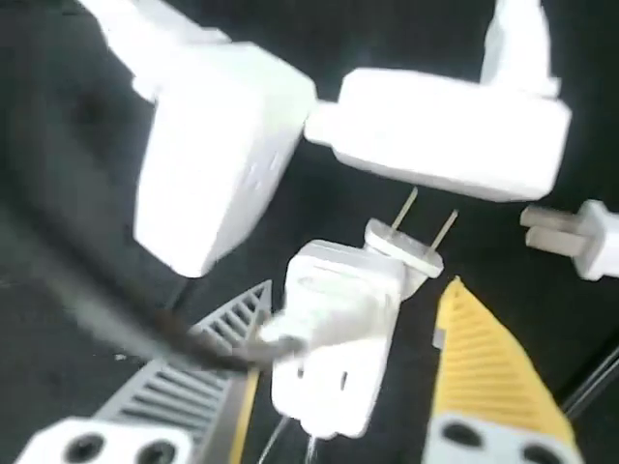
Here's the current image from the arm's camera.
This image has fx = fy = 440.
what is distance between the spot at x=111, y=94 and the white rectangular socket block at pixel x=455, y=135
9.6 cm

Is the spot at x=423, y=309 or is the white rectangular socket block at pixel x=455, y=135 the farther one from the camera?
It would be the spot at x=423, y=309.

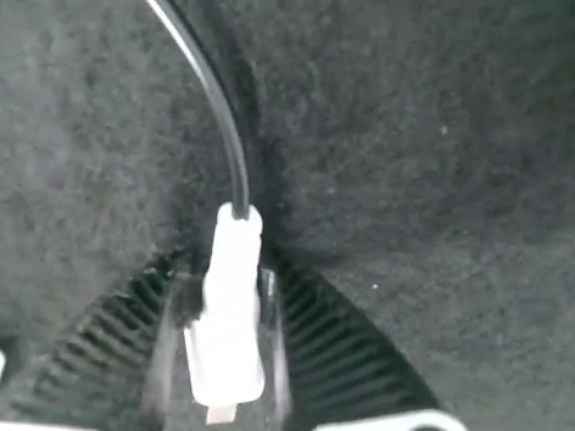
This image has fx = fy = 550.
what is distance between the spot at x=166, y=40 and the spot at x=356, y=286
6.6 cm

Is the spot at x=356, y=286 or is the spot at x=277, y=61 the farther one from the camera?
It would be the spot at x=356, y=286.

